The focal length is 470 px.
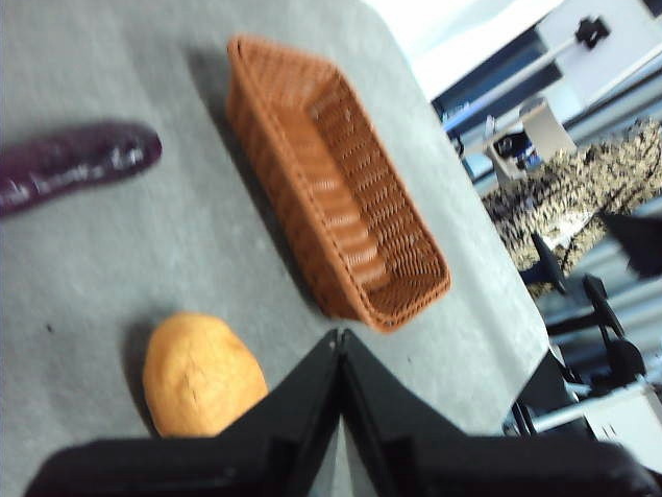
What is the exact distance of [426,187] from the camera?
75.1cm

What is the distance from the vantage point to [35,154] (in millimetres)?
265

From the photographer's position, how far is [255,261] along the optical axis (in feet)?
1.296

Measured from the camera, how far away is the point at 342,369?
110 mm

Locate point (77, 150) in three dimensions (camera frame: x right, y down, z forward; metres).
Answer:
(-0.148, -0.057, 0.281)

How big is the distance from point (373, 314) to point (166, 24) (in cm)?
33.7

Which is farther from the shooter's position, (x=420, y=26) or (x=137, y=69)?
(x=420, y=26)

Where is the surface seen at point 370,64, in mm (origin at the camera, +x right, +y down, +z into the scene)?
(68, -316, 815)

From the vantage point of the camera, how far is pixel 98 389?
26.3 centimetres

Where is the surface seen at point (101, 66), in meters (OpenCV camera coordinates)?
(-0.177, -0.141, 0.372)

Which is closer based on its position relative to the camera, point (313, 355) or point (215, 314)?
point (313, 355)

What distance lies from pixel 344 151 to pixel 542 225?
61.44 inches

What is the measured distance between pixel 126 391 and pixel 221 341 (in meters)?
0.061

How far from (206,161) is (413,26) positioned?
0.844 metres

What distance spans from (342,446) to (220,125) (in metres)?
0.299

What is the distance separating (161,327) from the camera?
0.274 m

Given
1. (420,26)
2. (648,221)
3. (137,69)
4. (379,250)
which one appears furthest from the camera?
(420,26)

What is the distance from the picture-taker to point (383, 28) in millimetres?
967

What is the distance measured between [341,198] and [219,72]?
0.179 m

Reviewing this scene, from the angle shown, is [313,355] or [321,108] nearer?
[313,355]

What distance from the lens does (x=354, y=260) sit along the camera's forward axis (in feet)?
1.578

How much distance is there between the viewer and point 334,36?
2.461 feet

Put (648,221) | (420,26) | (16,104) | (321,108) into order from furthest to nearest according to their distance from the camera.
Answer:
(420,26), (321,108), (648,221), (16,104)
